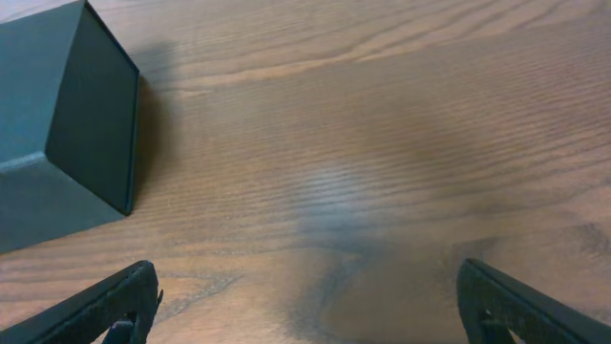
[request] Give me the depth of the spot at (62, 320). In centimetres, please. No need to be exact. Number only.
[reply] 6
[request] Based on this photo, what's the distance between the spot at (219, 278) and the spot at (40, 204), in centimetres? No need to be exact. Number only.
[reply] 13
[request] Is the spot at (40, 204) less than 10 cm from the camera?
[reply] No
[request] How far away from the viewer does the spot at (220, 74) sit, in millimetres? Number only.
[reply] 310
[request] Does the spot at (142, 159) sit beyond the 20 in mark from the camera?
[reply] No
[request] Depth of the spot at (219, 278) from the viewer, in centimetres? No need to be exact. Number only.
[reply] 20
